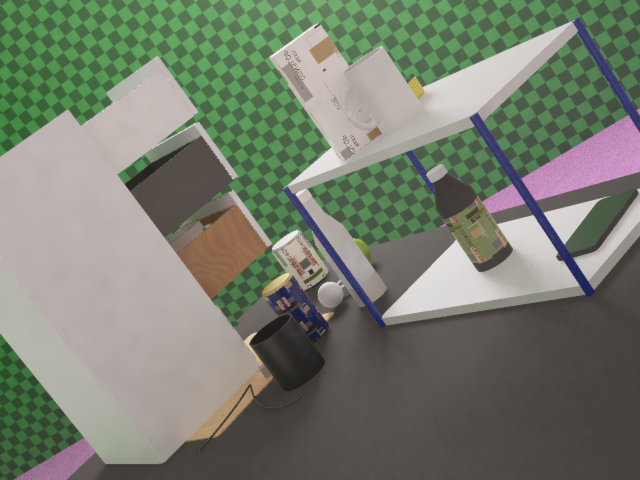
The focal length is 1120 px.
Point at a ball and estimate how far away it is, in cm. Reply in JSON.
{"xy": [330, 294], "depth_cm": 206.5}
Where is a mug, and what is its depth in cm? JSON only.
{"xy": [380, 93], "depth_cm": 158.7}
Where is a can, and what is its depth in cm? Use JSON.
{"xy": [300, 260], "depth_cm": 229.8}
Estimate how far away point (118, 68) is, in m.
5.011
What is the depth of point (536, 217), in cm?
141.6
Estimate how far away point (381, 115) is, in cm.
160.2
